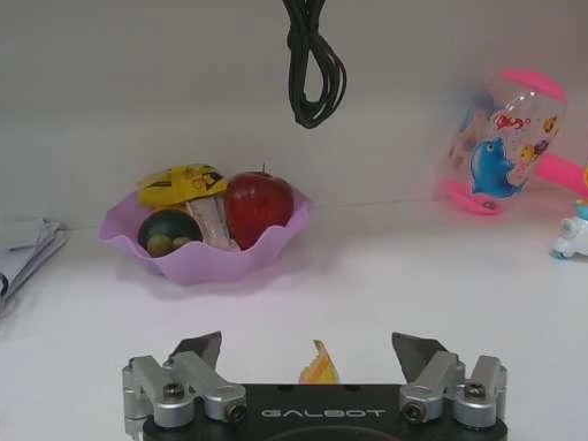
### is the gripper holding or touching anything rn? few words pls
nothing clearly held, jaws open

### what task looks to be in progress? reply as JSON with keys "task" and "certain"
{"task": "possibly picking up the small yellow-orange item between the gripper jaws", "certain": false}

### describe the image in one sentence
A robot gripper labelled GALBOT faces a white surface with a wavy purple bowl holding a red apple, a yellow packet and other items, with a bundled dark cord hanging above, colorful plastic toys on the right and some folded grey-white material on the left.

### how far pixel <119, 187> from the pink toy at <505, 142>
46.5 centimetres

